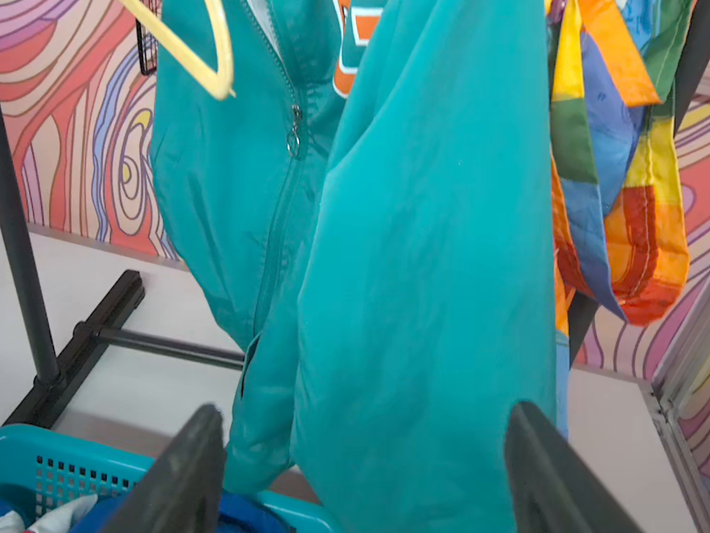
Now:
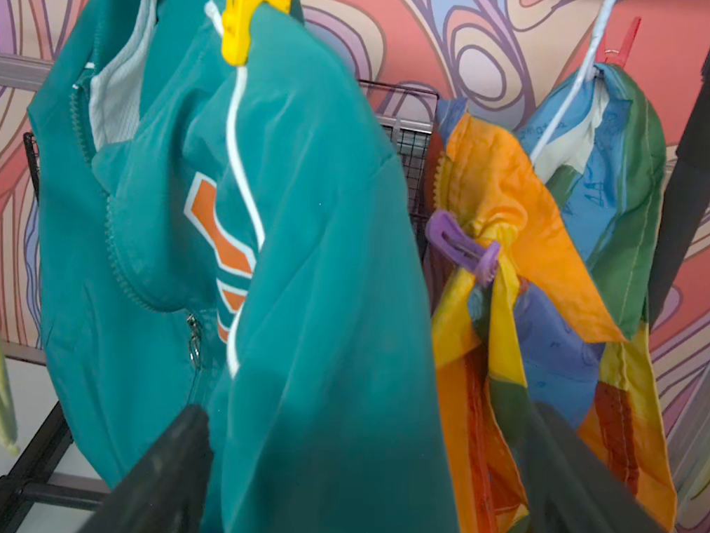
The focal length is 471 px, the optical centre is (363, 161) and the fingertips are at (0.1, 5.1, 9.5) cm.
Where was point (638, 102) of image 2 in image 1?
out of view
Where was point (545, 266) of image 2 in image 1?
[598, 33]
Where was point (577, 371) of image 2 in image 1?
[617, 127]
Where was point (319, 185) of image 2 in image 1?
out of view
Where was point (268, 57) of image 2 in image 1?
out of view
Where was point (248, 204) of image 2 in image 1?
out of view
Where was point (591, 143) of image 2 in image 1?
out of view
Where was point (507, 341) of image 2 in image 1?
[571, 57]
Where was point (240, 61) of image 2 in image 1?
out of view
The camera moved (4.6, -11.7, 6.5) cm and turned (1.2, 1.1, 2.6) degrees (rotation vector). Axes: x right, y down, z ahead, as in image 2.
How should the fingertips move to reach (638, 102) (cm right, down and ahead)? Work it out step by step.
Match in image 1: out of view, so can't triangulate
Estimated depth ≈ 27.7 cm
Right of the camera ≈ 16.2 cm
Down from the camera ≈ -3.2 cm
From the fingertips = (right, down, depth) - fingertips = (16.2, -3.2, 27.7) - (0.1, 5.1, 9.5) = (16.1, -8.3, 18.2) cm
Between the fingers? no
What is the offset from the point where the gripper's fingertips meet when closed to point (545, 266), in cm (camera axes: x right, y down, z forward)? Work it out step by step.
Match in image 1: (598, 33)
Lens distortion: small
Without the rotation = (598, 33) rotated by (-1.2, -1.1, -2.6) degrees = (580, 35)
Shift in y = 35 - 266 = -231 px
Pixels from centre = 35 - 161 = -126 px
Depth = (focal length * move down - pixels from centre * move ahead) / shift = (471 * (-11.7) - (-126) * 6.5) / (-231) = (-5510.7 - (-819)) / (-231) = -4691.7 / (-231) = 20.3 cm
Right of the camera ≈ 7.9 cm
Down from the camera ≈ 4.2 cm
From the fingertips = (right, down, depth) - fingertips = (7.9, 4.2, 20.3) - (0.1, 5.1, 9.5) = (7.8, -0.9, 10.8) cm
Between the fingers? no
